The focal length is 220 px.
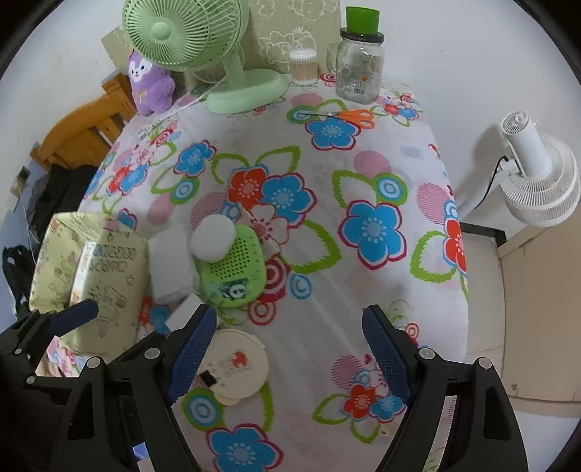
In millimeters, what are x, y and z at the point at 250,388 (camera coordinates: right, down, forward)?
(-37, 137, 186)

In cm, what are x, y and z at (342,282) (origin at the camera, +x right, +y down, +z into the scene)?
(5.5, 3.5, 22.4)

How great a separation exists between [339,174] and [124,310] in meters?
0.315

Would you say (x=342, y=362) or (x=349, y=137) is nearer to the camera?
(x=342, y=362)

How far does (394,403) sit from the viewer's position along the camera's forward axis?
0.169 m

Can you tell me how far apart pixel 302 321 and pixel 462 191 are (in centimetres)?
85.2

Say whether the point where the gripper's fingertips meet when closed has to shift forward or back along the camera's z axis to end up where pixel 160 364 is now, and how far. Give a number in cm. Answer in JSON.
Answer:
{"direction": "back", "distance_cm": 6.4}

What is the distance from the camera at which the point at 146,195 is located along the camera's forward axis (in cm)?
30.5

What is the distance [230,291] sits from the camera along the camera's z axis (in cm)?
22.4

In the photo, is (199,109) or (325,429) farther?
(199,109)

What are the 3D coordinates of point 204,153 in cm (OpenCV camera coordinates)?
(-13.6, -15.4, 32.0)

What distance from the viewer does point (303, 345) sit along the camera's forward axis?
0.673 feet

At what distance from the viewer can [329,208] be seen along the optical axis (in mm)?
256

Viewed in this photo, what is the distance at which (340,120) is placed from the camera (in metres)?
0.317

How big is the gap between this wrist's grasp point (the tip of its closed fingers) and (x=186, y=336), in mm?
64

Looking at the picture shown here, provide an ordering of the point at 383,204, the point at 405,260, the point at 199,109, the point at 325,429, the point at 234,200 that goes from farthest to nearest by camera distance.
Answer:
the point at 199,109 > the point at 234,200 > the point at 383,204 > the point at 405,260 > the point at 325,429

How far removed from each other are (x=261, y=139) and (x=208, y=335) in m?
0.300

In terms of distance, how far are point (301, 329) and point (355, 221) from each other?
13.3 centimetres

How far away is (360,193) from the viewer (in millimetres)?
260

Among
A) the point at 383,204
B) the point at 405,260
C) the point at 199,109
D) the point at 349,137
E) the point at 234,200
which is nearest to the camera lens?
the point at 405,260

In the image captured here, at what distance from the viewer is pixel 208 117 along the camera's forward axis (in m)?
0.363

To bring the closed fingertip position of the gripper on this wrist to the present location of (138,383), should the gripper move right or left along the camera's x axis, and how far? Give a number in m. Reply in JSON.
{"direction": "left", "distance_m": 0.051}

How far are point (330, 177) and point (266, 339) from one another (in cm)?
20.7

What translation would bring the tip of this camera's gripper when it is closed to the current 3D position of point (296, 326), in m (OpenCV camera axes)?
(0.007, 0.041, 0.084)

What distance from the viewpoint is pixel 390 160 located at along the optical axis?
275mm

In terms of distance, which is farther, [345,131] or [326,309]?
[345,131]

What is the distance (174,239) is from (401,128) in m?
0.375
